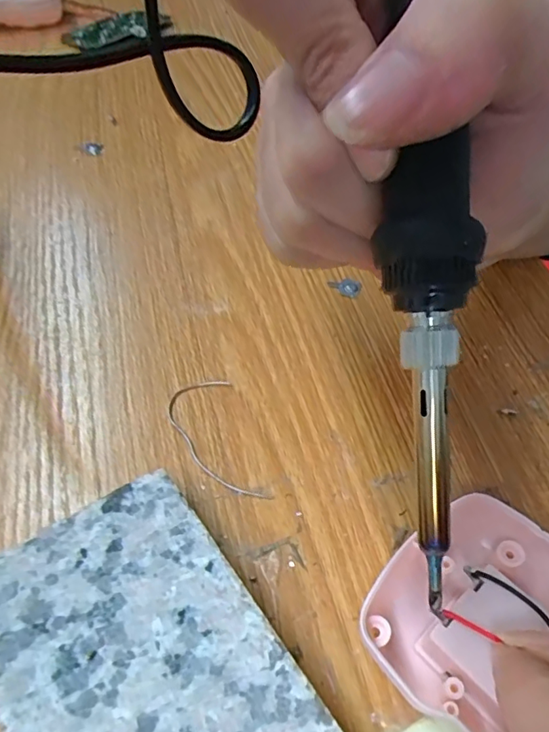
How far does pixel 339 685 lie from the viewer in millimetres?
120

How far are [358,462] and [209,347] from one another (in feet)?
0.238

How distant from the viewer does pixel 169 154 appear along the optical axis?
285mm

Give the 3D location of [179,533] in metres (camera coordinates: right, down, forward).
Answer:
(-0.024, 0.044, 0.134)

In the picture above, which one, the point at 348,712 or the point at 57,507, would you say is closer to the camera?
the point at 348,712

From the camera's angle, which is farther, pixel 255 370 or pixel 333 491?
pixel 255 370

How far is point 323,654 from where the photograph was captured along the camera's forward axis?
12.5 cm

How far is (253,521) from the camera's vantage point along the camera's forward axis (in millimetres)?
151

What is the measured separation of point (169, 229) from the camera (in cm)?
24.6

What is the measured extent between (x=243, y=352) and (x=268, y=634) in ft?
0.342

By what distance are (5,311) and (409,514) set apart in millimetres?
169

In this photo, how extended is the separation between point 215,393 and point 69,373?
0.171 feet

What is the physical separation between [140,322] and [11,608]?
111 mm

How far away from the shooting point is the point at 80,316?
21.0cm

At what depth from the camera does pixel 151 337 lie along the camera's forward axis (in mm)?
202

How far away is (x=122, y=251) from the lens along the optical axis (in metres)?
0.236

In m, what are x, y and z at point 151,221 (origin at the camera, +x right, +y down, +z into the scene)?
(-0.053, -0.063, 0.250)

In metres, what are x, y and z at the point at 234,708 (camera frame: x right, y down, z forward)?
(-0.008, 0.074, 0.106)

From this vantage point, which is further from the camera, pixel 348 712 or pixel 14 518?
pixel 14 518

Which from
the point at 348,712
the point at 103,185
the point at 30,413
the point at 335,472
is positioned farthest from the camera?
the point at 103,185

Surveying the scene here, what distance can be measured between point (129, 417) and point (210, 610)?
0.252ft

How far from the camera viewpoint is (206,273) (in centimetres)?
22.5

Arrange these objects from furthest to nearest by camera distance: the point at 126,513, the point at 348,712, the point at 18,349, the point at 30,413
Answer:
the point at 18,349, the point at 30,413, the point at 126,513, the point at 348,712
